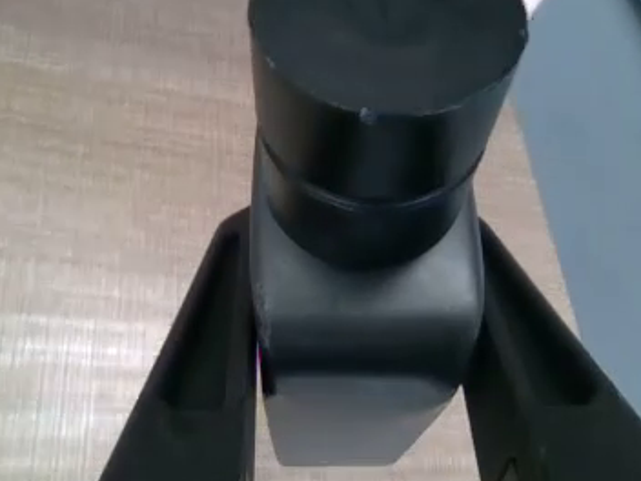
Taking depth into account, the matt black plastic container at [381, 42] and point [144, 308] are 18.9 centimetres apart.
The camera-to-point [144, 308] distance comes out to 23.2 centimetres.
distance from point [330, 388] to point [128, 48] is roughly 24.6 centimetres
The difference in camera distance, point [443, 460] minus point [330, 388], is 15.0 centimetres.
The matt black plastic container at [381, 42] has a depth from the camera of 6.6 centimetres.
